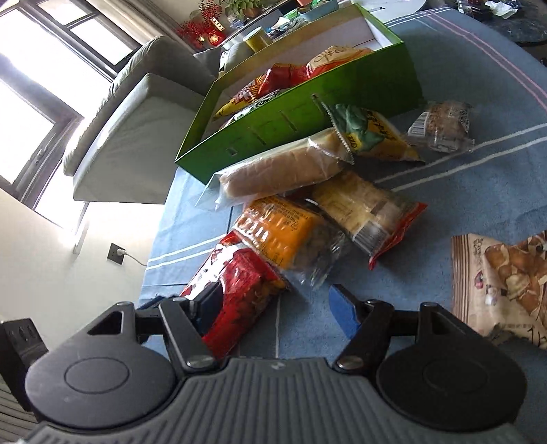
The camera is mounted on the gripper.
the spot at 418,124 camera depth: 0.154 meters
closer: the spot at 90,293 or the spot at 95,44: The spot at 90,293
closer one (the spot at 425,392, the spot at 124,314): The spot at 425,392
